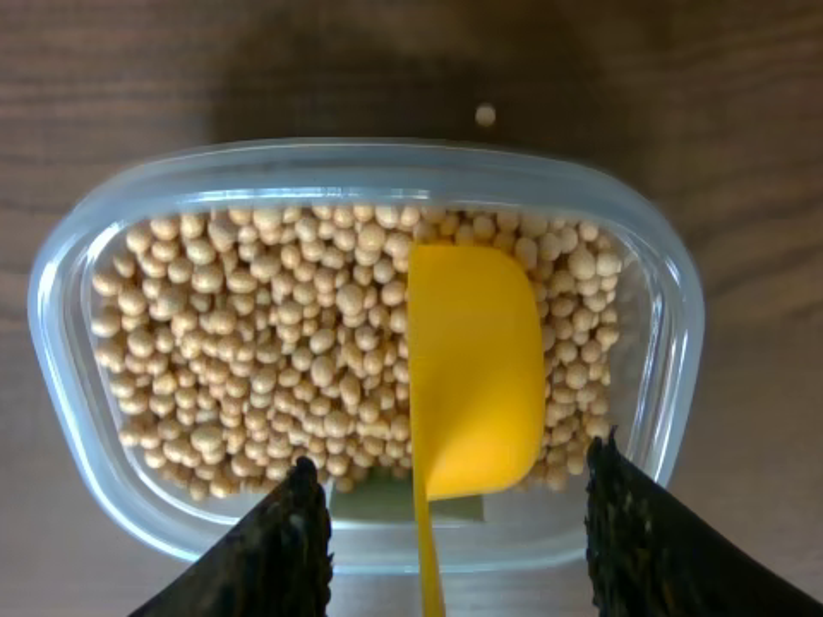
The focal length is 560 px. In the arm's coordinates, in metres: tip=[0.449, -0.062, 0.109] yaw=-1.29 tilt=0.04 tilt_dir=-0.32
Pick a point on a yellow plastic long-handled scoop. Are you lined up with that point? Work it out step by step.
Yellow plastic long-handled scoop: at (474, 324)
Going straight down, the gripper lands at: (437, 392)
Gap right in the picture ≈ 0.008 m
Gap up in the picture ≈ 0.014 m
Picture right, in the arm's axes = (cos(yaw), sin(yaw)) = (cos(-1.29), sin(-1.29)) = (0.277, -0.961)
Picture up, in the arm's axes = (-sin(yaw), cos(yaw)) = (0.961, 0.277)
Move = gap right × picture right + gap up × picture up = 0.008 × (0.277, -0.961) + 0.014 × (0.961, 0.277) = (0.016, -0.004) m
Goal = tip + move = (0.449, -0.062) + (0.016, -0.004) = (0.465, -0.066) m
Distance to move = √(0.016² + (-0.004)²) = 0.016 m
Lined up (within 0.02 m)? 0.016 < 0.02, so yes
